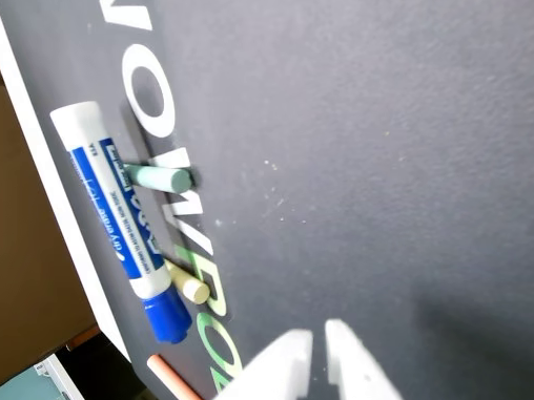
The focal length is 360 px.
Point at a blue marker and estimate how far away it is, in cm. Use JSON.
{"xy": [118, 214], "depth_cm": 16.1}
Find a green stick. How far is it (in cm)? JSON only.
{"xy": [164, 179], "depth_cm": 14.8}
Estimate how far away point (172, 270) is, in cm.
18.8
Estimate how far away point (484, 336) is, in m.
0.084
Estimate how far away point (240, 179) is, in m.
0.128
